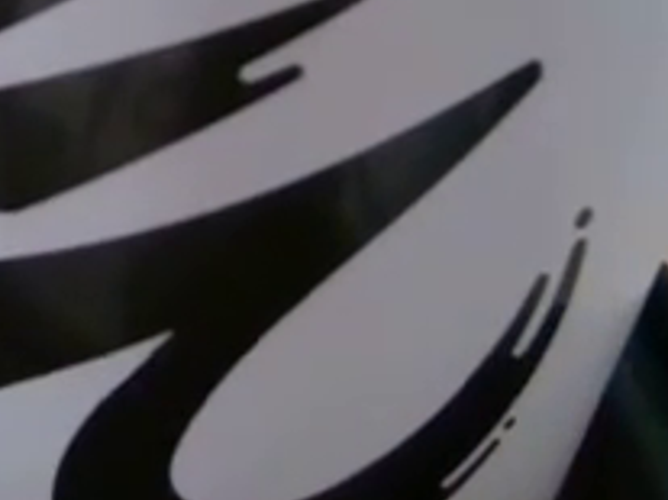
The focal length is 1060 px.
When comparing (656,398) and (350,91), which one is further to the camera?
(656,398)

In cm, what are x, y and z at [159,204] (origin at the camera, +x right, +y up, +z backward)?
(-1.0, 0.2, -6.0)

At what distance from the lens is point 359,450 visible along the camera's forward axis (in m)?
0.073

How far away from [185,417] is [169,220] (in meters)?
0.014

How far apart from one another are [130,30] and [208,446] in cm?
2.9

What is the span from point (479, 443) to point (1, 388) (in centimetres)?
3.3

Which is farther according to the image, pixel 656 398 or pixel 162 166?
pixel 656 398

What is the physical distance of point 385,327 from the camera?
0.224ft

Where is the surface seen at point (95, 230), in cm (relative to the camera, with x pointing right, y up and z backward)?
(-1.4, 0.1, -6.1)

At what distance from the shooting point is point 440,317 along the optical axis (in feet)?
0.228

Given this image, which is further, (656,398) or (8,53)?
(656,398)

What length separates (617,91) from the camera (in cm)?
6.6

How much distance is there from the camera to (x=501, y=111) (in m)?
0.063

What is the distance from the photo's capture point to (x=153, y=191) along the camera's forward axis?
6.0cm

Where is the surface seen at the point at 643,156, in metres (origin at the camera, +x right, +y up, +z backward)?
(0.018, 0.006, -0.071)

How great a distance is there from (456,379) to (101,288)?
0.079ft

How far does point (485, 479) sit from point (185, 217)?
3.2cm

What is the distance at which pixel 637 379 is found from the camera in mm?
94

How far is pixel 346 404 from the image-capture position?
71mm

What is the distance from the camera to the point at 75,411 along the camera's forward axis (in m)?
0.068
